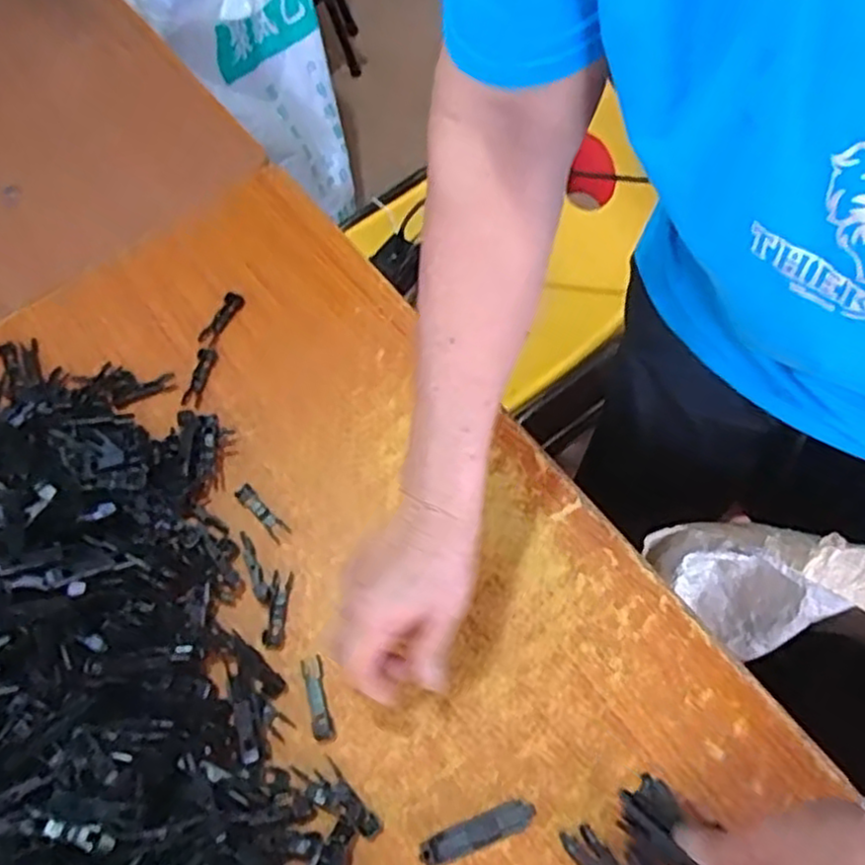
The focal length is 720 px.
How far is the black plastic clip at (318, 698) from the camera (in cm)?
50.1
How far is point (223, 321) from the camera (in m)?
0.630
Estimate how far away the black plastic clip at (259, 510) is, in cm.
56.0
